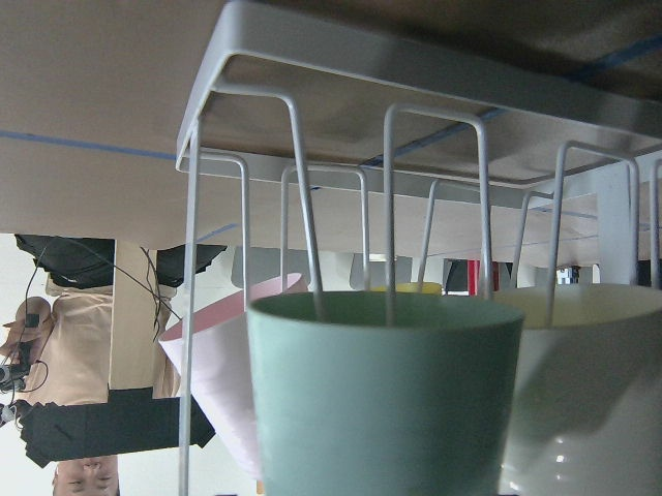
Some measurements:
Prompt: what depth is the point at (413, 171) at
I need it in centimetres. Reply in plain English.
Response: The camera is 28.8 centimeters from the point at (413, 171).

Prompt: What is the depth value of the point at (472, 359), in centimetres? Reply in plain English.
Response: It's roughly 10.6 centimeters from the lens.

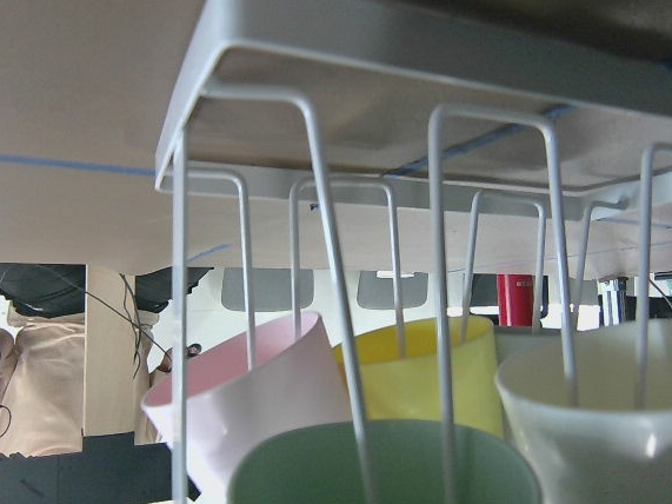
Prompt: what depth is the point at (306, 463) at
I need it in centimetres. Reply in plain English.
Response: The camera is 15.9 centimeters from the point at (306, 463).

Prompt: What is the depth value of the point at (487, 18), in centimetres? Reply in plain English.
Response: It's roughly 12.2 centimeters from the lens.

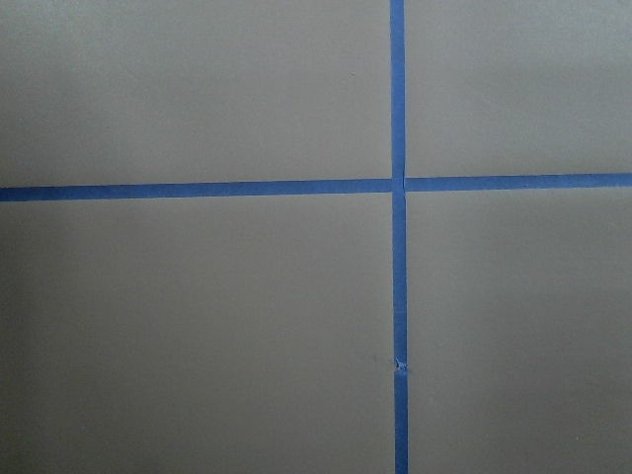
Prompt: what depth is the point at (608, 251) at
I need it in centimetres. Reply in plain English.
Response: The camera is 33.7 centimeters from the point at (608, 251).

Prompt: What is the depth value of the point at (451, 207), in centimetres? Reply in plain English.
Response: It's roughly 33.4 centimeters from the lens.

